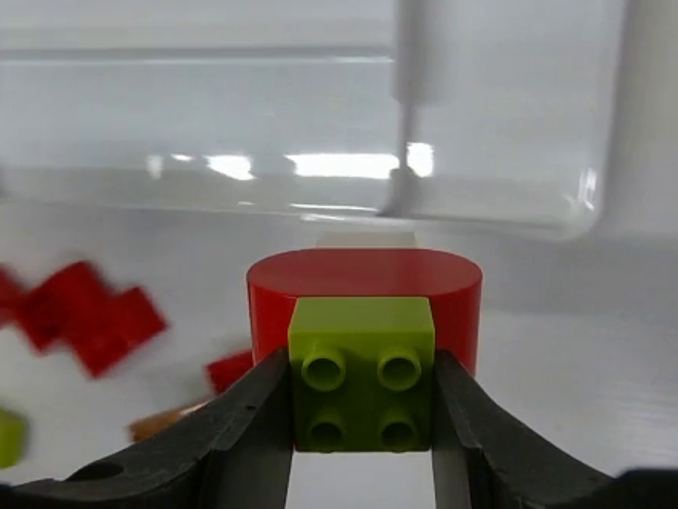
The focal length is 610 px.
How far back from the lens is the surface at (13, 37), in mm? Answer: 366 mm
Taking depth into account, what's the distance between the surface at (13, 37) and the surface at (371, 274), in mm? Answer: 313 mm
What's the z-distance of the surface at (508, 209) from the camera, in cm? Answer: 30.3 cm
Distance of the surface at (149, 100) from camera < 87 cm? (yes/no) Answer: yes
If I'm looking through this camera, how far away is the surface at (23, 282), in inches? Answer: 15.4 in
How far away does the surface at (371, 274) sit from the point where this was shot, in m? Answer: 0.159 m
